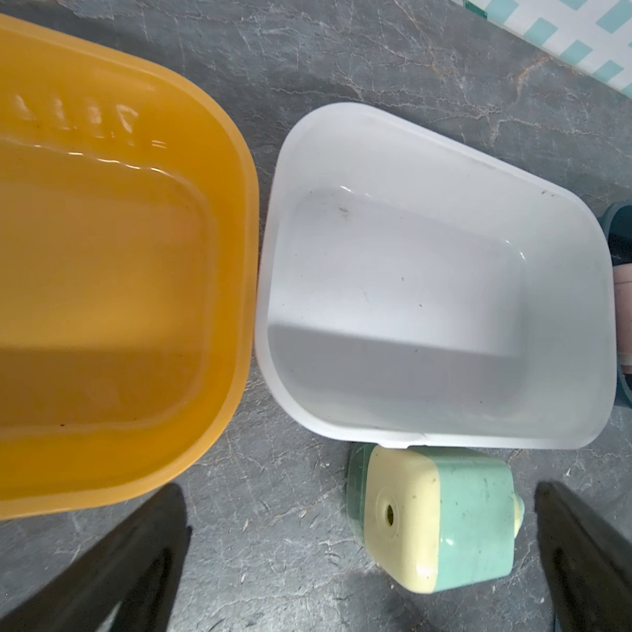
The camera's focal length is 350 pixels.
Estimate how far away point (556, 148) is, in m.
0.36
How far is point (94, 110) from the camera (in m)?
0.16
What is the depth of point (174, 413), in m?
0.18
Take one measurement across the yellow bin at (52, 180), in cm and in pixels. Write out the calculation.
Physical span ≈ 16.4 cm
Opposite edges: (52, 31), (52, 511)
Span in the image = 511 - 31 = 480 px
